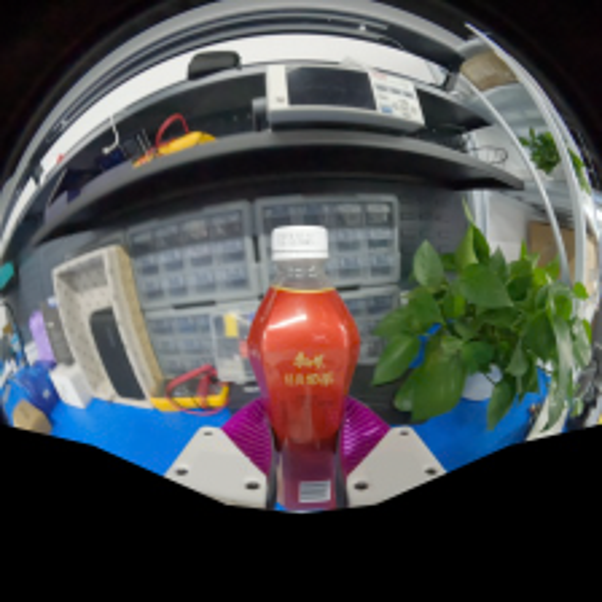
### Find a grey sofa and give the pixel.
The camera can't see the grey sofa from here.

### Depth reading at pixel (x=455, y=396)? Roughly is fine.
Roughly 21 cm.

### From this vantage point, how far off is the leafy green plant at (x=471, y=318)? Roughly is fine.
27 cm.

### Which of these is closer to the viewer: pixel (x=409, y=124) or pixel (x=366, y=224)?
Closer: pixel (x=409, y=124)

### Could you estimate how far the grey drawer cabinet at (x=229, y=264) is from the camera? Roughly is fine.
Somewhere near 42 cm.

